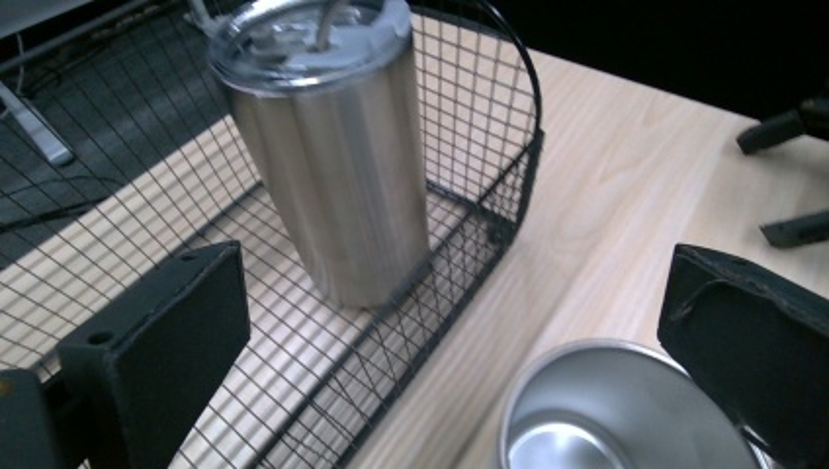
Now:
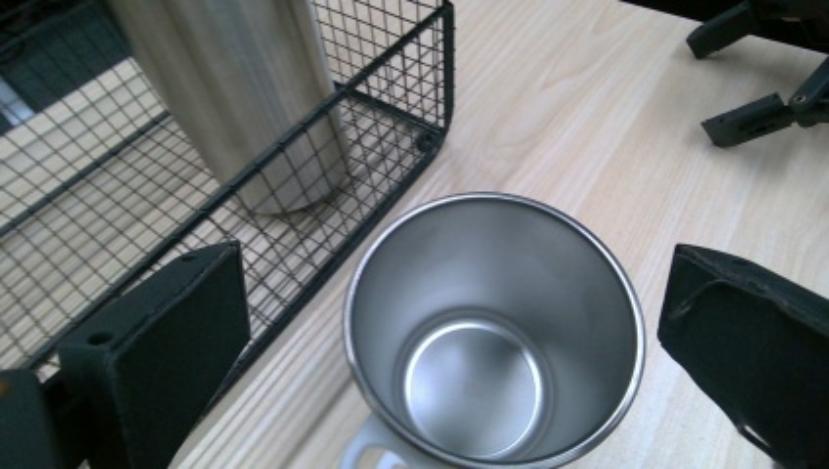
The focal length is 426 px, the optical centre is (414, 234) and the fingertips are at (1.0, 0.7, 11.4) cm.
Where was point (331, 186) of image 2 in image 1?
[412, 279]
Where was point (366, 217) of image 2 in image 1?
[446, 311]
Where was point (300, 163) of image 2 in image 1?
[389, 259]
